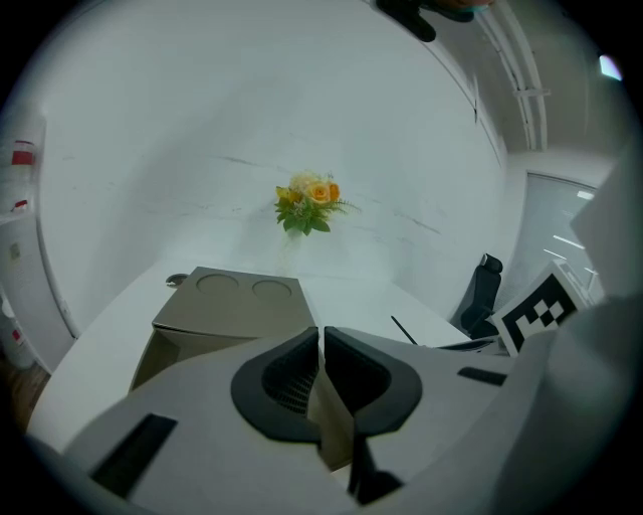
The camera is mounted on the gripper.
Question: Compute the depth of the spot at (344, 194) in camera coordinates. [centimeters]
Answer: 45.9 cm

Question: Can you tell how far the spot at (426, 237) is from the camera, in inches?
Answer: 26.6 in

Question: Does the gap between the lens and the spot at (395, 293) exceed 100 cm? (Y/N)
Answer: N

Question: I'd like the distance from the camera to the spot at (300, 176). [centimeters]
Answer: 29.1 cm

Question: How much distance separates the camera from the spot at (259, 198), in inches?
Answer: 15.0 in

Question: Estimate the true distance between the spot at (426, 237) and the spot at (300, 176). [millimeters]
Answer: 692 mm

